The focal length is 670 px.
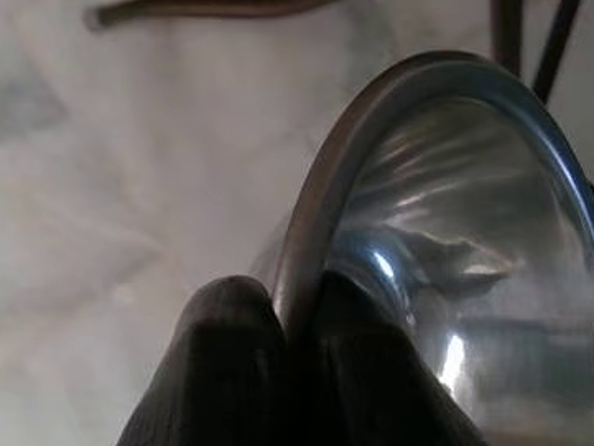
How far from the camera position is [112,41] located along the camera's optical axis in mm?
742

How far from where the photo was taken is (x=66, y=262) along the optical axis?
0.67m

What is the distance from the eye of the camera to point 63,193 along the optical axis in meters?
0.68

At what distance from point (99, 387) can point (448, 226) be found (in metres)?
0.55

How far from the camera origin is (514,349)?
7.18 inches

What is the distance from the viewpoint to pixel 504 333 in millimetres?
183

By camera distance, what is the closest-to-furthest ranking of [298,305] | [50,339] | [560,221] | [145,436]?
[145,436] < [298,305] < [560,221] < [50,339]

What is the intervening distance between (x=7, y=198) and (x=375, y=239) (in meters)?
0.60

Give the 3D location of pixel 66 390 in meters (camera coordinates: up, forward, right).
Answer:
(-0.167, 0.641, -0.230)

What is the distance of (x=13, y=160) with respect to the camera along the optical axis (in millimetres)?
684

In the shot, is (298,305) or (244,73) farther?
(244,73)

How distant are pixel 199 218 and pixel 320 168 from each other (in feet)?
2.00

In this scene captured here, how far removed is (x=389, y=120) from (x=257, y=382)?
55 mm

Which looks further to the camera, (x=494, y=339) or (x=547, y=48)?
(x=547, y=48)

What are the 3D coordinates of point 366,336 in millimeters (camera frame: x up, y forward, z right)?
(-13, 76, 8)

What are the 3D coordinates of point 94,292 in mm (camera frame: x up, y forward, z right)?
(-71, 664, -206)

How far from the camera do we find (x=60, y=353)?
64.8 centimetres

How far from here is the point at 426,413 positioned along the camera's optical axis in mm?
66

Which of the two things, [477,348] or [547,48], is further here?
[547,48]

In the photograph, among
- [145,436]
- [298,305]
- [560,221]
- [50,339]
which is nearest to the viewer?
[145,436]

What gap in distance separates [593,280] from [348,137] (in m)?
0.11

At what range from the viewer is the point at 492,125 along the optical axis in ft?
0.51

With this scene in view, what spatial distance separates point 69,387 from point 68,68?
0.34 m
